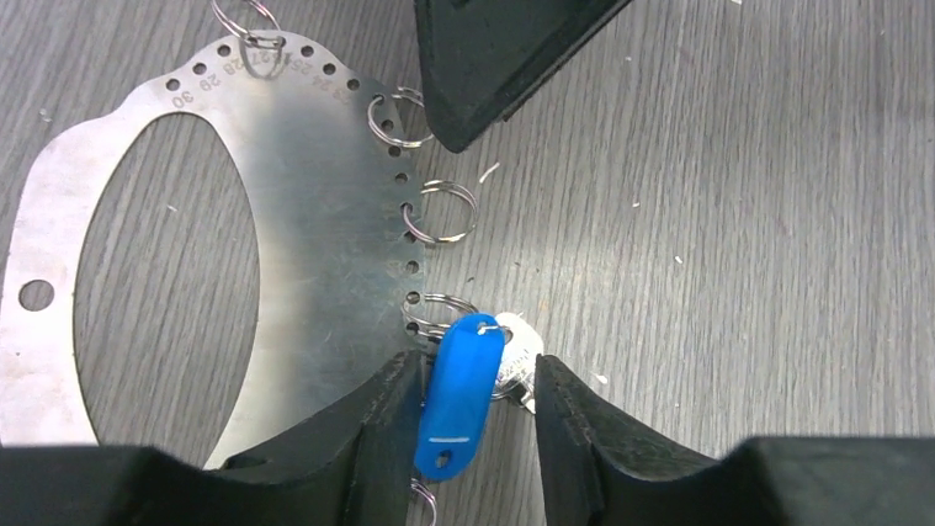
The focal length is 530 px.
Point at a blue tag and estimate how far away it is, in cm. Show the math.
Pixel: (472, 345)
Opposite edges: (438, 480), (478, 315)
Size in pixels = sqrt((478 - 438)**2 + (480 - 315)**2) = 170 px
True size ~ 4.8 cm
Distance = focal length * true size / size in pixels = 530 * 4.8 / 170 = 15.0 cm
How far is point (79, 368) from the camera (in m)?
0.147
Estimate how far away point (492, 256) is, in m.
0.170
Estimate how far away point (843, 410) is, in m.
0.177
